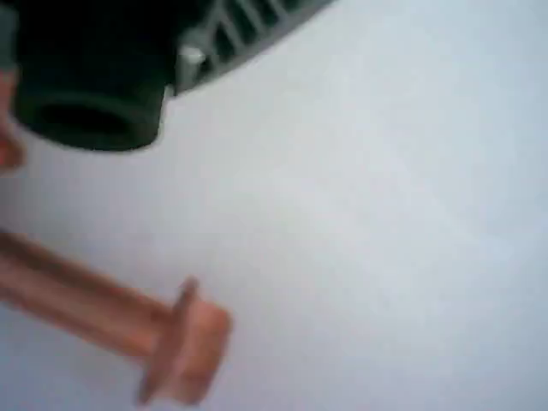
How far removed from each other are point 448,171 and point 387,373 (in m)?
0.099

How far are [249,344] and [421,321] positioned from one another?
82 mm

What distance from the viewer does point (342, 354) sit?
0.184 m

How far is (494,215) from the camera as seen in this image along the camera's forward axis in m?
0.170

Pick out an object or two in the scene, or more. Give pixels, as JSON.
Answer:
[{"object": "black sleeve", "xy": [86, 77]}, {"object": "copper bolt", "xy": [112, 325]}]

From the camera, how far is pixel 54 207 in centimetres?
18.2

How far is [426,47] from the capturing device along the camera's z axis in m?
0.159

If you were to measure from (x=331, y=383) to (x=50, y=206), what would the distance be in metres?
0.158

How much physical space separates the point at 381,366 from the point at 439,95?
0.126 meters

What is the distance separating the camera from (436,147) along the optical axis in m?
0.165

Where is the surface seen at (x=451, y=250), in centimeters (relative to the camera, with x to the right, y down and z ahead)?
(7.5, 2.0, 17.3)

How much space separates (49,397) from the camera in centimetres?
20.1

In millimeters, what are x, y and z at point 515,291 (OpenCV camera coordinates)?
(105, 39, 175)

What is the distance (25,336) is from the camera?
196 millimetres

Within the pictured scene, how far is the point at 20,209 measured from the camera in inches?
7.21
